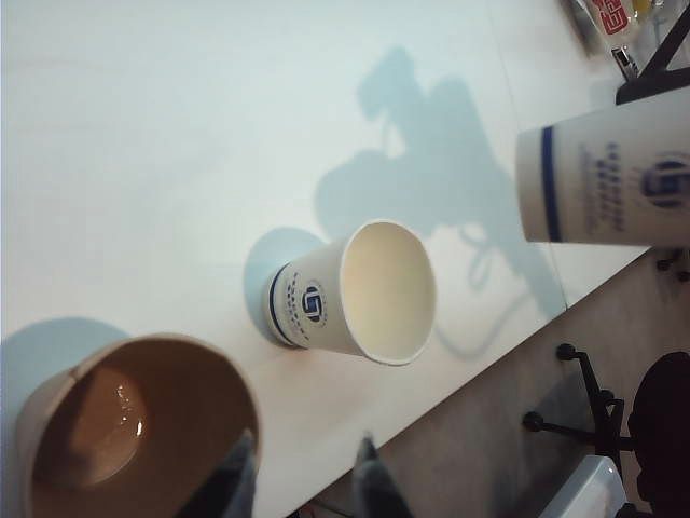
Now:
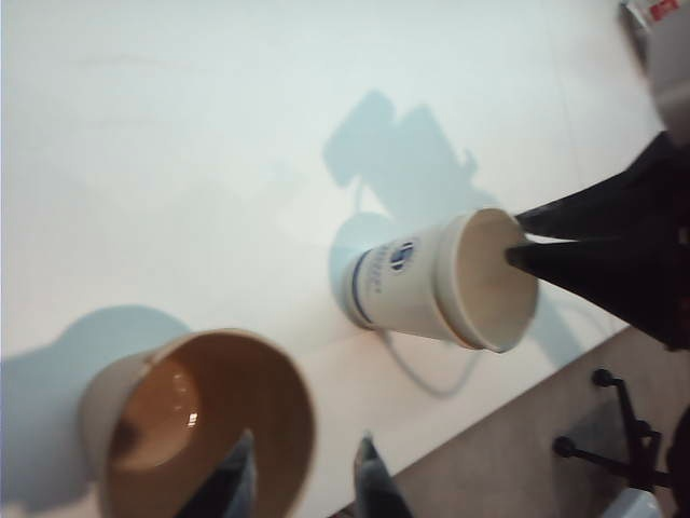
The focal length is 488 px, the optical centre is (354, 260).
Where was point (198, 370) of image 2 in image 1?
[142, 378]
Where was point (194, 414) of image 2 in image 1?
[141, 424]
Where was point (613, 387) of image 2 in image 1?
[577, 360]
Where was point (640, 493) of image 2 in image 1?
[601, 459]
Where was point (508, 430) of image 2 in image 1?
[478, 409]
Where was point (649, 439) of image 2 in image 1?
[613, 407]
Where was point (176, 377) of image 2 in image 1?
[119, 388]
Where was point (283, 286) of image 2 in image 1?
[230, 285]
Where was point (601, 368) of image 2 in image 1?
[563, 342]
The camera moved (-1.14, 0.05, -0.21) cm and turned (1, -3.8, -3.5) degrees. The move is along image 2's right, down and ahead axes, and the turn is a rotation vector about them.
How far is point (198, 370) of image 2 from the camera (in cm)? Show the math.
Match in image 1: (142, 378)
Lens distortion: small
Corrected for the turn = (142, 378) rotated by (-1, 3.8, 3.5) degrees = (172, 372)
Parallax in x = 172 - 198 = -26 px
Pixels from centre = 172 - 354 = -182 px
Depth = (focal length · move right - pixels from centre · move ahead) / parallax = (488 · (-1.14) - (-182) · (-0.21)) / (-26) = (-556.32 - 38.22) / (-26) = -594.54 / (-26) = 22.9 cm
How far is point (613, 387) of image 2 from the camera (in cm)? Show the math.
Match in image 1: (577, 360)
Lens distortion: small
Corrected for the turn = (577, 360) rotated by (-1, 3.8, 3.5) degrees = (611, 387)
Parallax in x = 611 - 613 = -2 px, too small to triangulate
Depth by eye ≈ 204.4 cm
